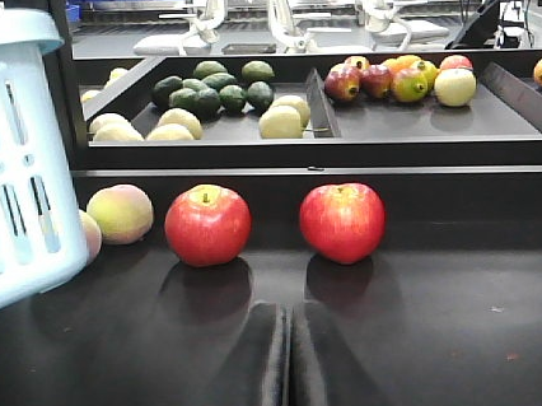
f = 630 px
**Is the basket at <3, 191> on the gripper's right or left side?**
left

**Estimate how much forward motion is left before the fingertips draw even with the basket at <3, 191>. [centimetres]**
26.8 cm

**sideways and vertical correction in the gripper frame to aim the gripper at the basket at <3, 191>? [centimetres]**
17.2 cm to the left, 7.0 cm down

